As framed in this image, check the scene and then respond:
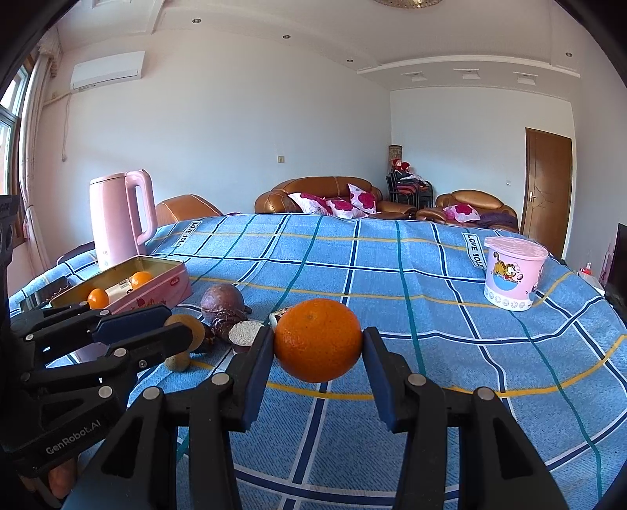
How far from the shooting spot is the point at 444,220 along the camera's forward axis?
9.194ft

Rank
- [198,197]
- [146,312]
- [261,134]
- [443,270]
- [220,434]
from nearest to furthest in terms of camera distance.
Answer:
[220,434] < [146,312] < [443,270] < [198,197] < [261,134]

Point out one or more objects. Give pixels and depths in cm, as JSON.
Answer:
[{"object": "orange", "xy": [318, 339], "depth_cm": 10.7}, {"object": "blue checked cloth", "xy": [431, 298], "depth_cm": 28.2}, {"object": "pink kettle", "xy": [117, 216], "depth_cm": 38.1}, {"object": "pink tub", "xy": [513, 271], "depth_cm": 23.0}]

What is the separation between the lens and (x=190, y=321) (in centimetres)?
13.8

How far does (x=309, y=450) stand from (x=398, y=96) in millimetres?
5091

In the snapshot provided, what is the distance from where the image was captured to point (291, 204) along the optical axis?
2464mm

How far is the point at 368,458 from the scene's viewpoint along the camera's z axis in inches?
4.27

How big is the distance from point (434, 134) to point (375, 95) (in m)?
1.26

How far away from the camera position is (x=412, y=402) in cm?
6.8

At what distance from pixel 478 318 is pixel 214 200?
256.1 centimetres

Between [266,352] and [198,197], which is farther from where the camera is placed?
[198,197]

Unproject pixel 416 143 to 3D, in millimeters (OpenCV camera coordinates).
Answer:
(1813, -2285, 3654)

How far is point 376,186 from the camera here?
3.94m

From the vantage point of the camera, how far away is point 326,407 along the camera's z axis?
152 mm

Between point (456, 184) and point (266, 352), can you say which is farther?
point (456, 184)

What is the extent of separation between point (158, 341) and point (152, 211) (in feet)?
1.48

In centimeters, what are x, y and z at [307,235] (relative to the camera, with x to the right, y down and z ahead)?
(-1.8, -6.5, 44.9)

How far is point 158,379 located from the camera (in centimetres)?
16.0
